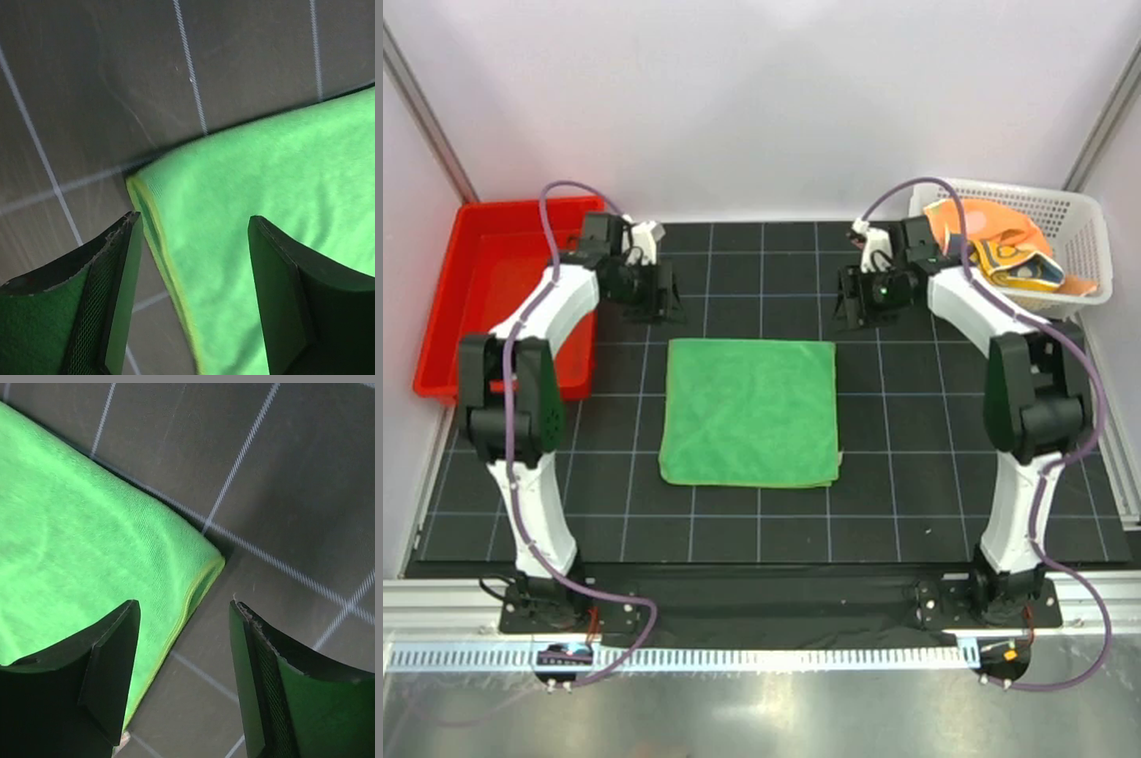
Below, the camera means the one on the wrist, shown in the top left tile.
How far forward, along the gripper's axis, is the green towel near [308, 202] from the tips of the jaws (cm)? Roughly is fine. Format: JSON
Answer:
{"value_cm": 8}
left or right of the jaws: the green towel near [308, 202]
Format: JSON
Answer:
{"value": "right"}
